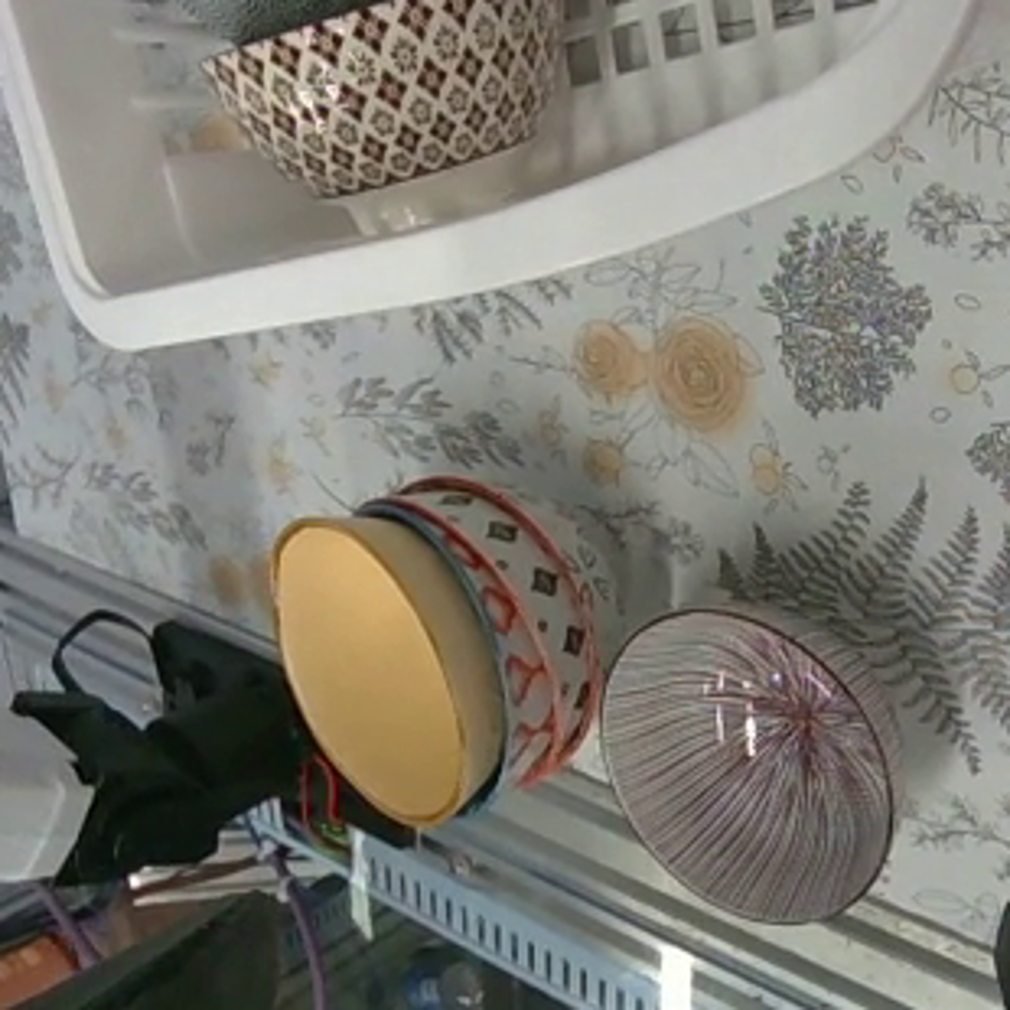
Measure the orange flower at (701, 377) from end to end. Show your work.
Actual size ≈ 3.8 cm
Edges: (689, 429), (715, 324)
Size in the image = √((715 − 689)² + (429 − 324)²) = 108 px
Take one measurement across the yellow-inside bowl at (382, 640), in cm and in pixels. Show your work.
Actual size ≈ 10.8 cm
Edges: (333, 518), (451, 814)
Size in the image = √((451 − 333)² + (814 − 518)²) = 319 px
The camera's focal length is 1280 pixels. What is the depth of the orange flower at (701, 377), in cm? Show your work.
Distance from the camera = focal length × actual size ÷ size in the image = 1280 × 3.8 ÷ 108 = 45.0 cm
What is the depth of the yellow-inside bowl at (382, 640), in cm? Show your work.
Distance from the camera = focal length × actual size ÷ size in the image = 1280 × 10.8 ÷ 319 = 43.3 cm
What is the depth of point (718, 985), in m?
0.551
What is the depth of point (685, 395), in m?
0.454
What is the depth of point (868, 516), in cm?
42.7
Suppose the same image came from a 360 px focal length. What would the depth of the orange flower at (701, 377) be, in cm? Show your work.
Distance from the camera = focal length × actual size ÷ size in the image = 360 × 3.8 ÷ 108 = 12.7 cm
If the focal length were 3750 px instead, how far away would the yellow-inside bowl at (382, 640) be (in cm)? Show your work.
Distance from the camera = focal length × actual size ÷ size in the image = 3750 × 10.8 ÷ 319 = 127.0 cm
